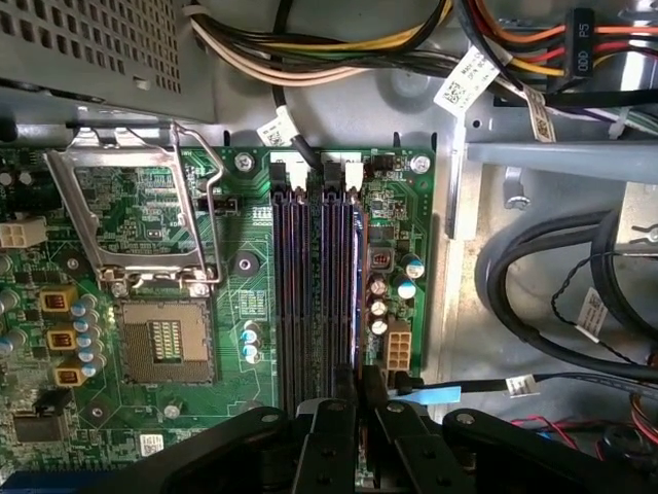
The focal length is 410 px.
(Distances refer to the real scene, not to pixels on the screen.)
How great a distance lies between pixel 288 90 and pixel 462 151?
77 millimetres

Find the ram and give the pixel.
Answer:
(360, 300)

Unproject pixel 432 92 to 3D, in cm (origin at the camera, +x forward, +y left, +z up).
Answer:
(17.0, -4.3, 6.7)

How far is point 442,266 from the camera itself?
19.1 cm

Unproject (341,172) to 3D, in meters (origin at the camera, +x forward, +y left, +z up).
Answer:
(0.165, -0.005, 0.032)

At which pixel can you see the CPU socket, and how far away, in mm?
(162, 337), 185 mm

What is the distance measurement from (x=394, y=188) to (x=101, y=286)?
0.132m

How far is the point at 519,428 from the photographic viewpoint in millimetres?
99

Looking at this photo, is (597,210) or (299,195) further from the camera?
(597,210)

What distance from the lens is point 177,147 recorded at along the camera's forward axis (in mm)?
136

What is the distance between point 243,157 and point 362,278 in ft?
0.226

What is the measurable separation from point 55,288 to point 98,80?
0.127 meters

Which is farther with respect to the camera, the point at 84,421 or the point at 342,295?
the point at 84,421

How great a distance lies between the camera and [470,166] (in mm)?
172

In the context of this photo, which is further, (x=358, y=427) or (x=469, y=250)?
(x=469, y=250)

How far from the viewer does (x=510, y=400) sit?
0.214m

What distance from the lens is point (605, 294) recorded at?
0.168 meters

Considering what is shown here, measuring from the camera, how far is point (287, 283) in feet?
0.574

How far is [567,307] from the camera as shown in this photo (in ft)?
0.652
